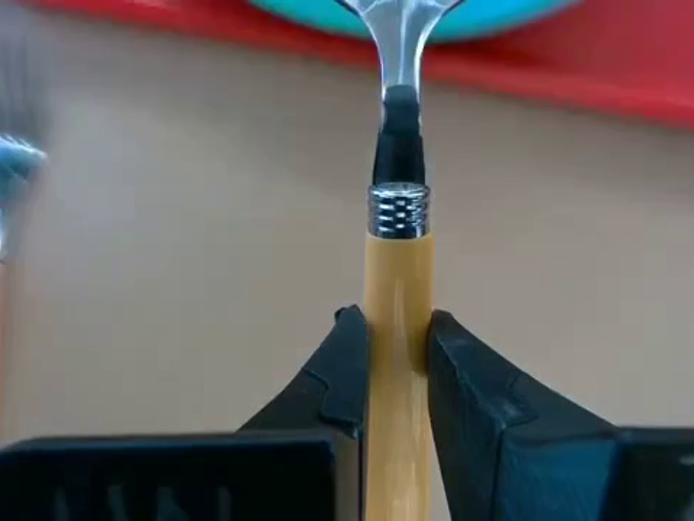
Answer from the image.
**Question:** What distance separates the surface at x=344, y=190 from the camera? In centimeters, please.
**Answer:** Estimated at 21.1 centimeters.

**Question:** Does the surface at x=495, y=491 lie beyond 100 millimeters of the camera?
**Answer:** no

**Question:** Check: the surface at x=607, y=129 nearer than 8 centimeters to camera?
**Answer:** no

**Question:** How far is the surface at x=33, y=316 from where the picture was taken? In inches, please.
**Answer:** Roughly 8.7 inches.

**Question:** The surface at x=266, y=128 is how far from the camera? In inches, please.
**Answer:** It's roughly 8.2 inches from the lens.

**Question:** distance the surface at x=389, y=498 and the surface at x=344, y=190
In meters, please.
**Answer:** Roughly 0.138 meters.

